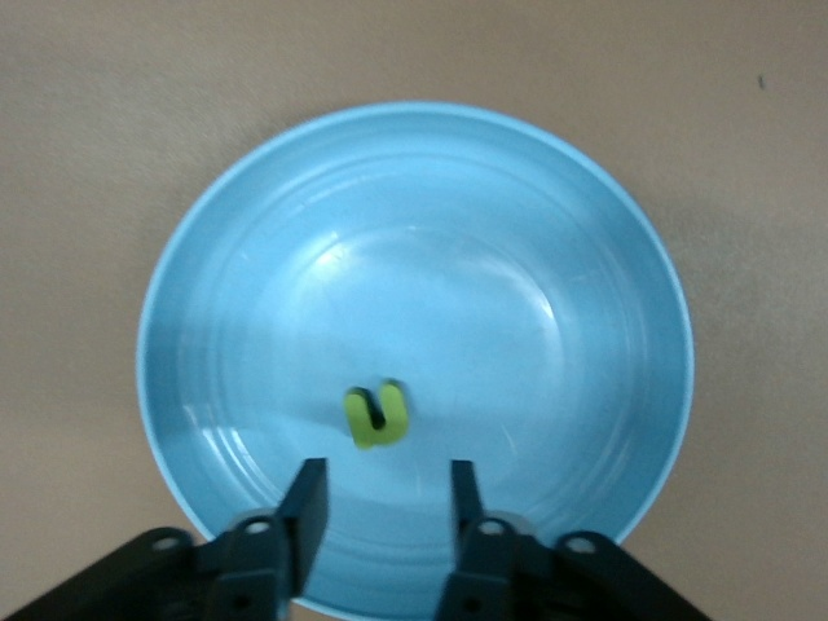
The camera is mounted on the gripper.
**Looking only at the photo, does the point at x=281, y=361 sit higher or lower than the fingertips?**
Higher.

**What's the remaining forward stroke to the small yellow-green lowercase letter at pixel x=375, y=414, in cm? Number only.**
4.0

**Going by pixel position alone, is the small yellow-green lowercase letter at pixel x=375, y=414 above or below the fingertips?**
Above.

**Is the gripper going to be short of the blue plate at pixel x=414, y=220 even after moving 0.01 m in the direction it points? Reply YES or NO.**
YES.

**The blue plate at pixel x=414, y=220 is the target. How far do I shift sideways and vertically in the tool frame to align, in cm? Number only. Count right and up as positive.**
[0.9, 9.5]

